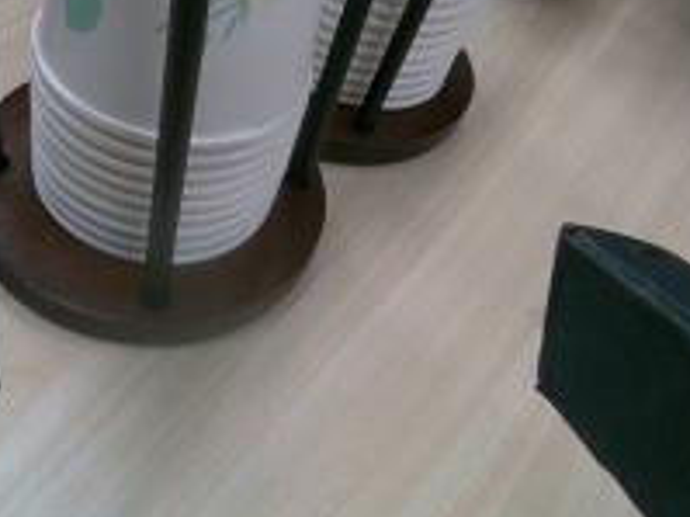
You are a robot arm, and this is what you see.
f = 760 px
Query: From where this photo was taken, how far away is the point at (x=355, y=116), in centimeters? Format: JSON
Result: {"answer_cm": 26.1}
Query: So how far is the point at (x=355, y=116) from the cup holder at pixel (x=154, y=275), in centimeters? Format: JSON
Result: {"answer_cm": 10.8}
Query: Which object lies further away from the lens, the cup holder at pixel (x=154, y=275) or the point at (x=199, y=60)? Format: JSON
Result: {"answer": "cup holder at pixel (x=154, y=275)"}
